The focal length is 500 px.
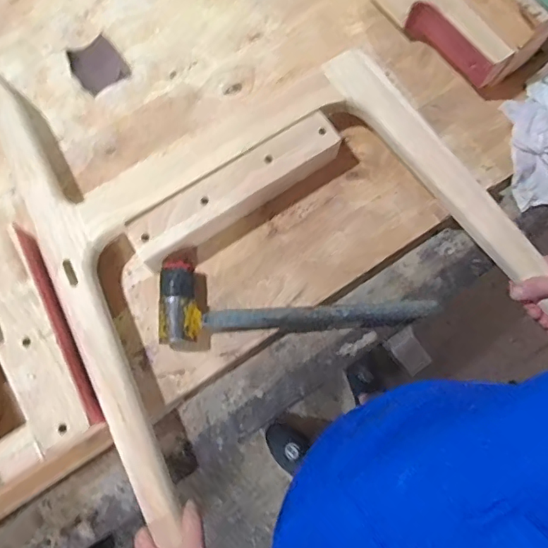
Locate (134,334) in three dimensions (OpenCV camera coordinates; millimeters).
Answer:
(-169, 73, 606)

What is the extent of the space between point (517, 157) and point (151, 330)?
20.46 inches

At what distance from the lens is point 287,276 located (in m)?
0.633

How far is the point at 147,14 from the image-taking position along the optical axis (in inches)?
27.95

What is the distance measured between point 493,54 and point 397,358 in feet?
2.858

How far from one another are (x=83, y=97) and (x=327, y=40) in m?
0.353

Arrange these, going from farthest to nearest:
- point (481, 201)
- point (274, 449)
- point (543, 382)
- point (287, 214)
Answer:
point (274, 449) → point (287, 214) → point (481, 201) → point (543, 382)

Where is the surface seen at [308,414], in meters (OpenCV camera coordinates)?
(0.090, 0.368, 1.344)

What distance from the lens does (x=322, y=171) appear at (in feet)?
2.180

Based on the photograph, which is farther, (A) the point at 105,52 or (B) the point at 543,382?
(A) the point at 105,52

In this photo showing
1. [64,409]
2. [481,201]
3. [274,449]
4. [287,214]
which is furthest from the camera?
[274,449]

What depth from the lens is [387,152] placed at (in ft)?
2.175

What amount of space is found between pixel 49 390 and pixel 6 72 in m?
0.464

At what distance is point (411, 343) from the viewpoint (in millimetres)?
1350

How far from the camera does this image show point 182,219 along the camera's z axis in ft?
1.932

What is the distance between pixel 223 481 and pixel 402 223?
0.921 metres

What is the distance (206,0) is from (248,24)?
0.253ft

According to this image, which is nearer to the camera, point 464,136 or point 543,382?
point 543,382

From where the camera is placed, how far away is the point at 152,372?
60.2cm

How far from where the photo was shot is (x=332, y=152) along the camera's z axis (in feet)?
2.170

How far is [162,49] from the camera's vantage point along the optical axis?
2.290 ft

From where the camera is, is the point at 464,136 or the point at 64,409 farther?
the point at 464,136

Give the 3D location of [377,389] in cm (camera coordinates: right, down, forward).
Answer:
(26.5, 29.5, 132.9)
